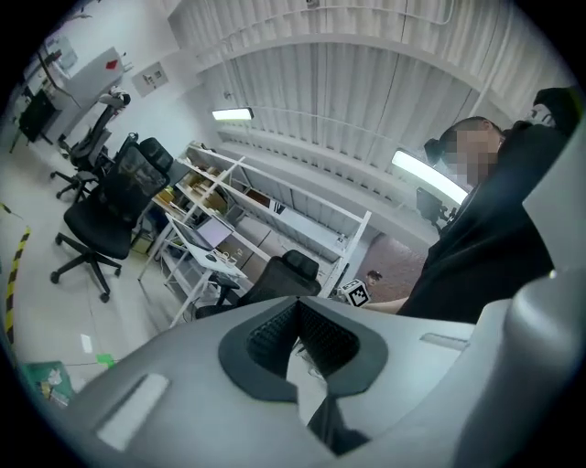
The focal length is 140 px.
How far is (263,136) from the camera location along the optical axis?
8.261ft

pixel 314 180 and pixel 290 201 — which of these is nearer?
pixel 290 201

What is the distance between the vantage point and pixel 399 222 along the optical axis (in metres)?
1.974

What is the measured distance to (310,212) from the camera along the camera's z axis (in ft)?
6.679

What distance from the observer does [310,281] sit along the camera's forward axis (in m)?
1.180

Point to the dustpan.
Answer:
(50, 385)

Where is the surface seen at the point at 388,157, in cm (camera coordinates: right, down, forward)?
(133.6, -106.5, 160.5)

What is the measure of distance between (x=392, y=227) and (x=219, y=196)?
293.3 centimetres

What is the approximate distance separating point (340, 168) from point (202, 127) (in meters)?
3.513

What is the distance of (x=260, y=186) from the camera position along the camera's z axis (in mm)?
2416

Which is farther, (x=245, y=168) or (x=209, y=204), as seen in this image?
(x=245, y=168)

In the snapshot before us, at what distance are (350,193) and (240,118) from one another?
2375 millimetres

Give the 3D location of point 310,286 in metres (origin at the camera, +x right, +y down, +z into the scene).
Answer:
(0.137, 0.472, 1.136)

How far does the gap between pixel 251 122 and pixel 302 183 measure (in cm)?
184.3

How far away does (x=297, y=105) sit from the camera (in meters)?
1.705

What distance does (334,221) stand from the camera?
1.828 metres

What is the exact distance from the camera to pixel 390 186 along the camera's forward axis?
1.798 meters

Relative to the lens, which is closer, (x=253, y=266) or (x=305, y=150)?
(x=305, y=150)
